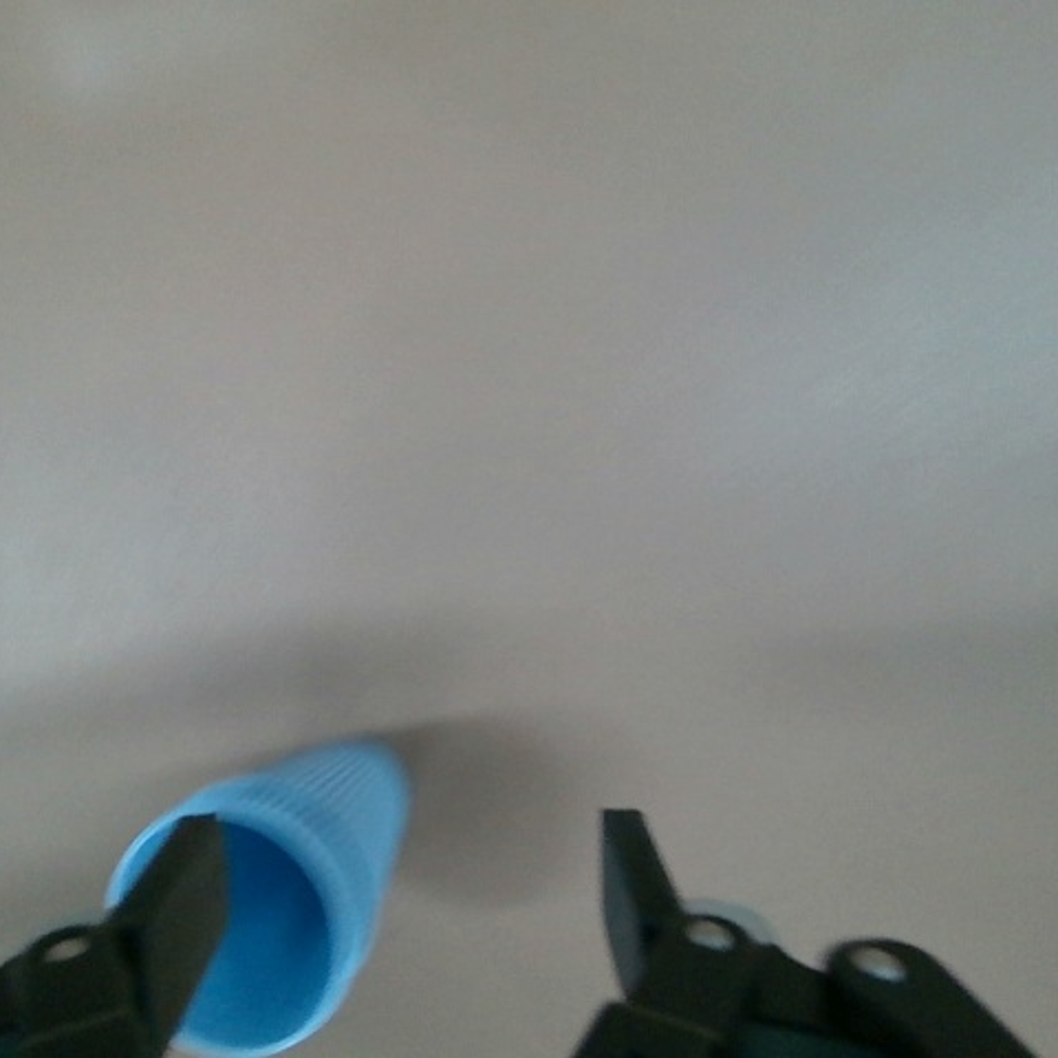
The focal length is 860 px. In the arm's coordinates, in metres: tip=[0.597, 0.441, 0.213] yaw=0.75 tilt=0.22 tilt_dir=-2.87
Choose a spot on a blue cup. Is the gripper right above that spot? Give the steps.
Blue cup: at (314, 825)
Where the gripper would land: (535, 661)
Gap right in the picture ≈ -0.051 m
Gap up in the picture ≈ -0.028 m
Picture right, in the arm's axes = (cos(yaw), sin(yaw)) = (cos(0.75), sin(0.75)) = (0.732, 0.682)
Picture up, in the arm's axes = (-sin(yaw), cos(yaw)) = (-0.682, 0.732)
Move = gap right · picture right + gap up · picture up = -0.051 · (0.732, 0.682) + (-0.028) · (-0.682, 0.732) = (-0.018, -0.055) m
New position = tip + move = (0.597, 0.441) + (-0.018, -0.055) = (0.579, 0.386) m
Length of the move = √((-0.018)² + (-0.055)²) = 0.058 m
Lined up (within 0.02 m)? 0.058 ≥ 0.02, so no
